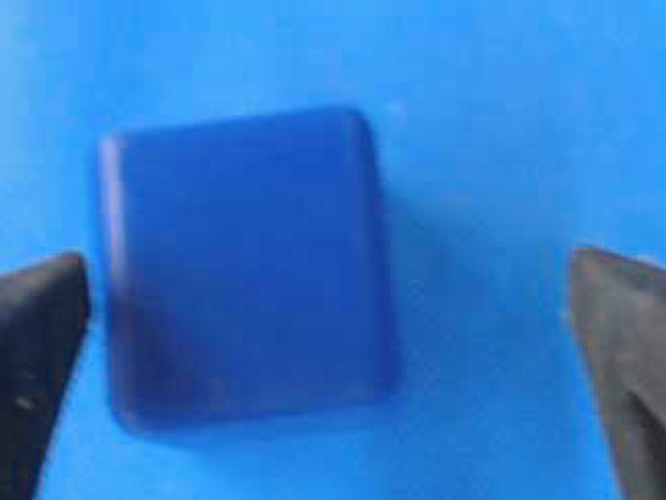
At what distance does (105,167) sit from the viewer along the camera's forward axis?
16.7 centimetres

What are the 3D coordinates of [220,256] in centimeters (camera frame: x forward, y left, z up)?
(16.3, 1.4, -0.1)

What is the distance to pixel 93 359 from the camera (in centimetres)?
20.9

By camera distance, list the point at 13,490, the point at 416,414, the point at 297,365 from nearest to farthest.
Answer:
1. the point at 13,490
2. the point at 297,365
3. the point at 416,414

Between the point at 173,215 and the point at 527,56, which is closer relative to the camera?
the point at 173,215

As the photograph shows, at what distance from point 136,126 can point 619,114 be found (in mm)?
77

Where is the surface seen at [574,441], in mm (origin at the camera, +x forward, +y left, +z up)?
(203, -37, -29)

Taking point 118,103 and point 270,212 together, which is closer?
point 270,212

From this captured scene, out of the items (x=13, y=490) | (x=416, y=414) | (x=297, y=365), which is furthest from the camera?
(x=416, y=414)

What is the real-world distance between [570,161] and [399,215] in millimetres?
28

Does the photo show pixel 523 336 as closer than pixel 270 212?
No

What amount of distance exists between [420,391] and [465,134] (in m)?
0.041

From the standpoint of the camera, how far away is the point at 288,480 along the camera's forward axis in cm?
20.4

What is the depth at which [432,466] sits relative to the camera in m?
0.203

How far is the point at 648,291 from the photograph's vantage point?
131 millimetres

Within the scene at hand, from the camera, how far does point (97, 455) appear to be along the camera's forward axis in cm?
20.6

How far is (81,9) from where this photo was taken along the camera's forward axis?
0.723ft

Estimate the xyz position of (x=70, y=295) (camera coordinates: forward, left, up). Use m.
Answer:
(0.150, 0.029, -0.005)

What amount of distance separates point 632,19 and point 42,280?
0.114 meters

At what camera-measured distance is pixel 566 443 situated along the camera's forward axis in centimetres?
20.3

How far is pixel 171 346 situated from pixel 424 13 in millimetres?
82

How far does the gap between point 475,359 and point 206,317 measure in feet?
0.191

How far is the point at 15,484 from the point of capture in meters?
0.134
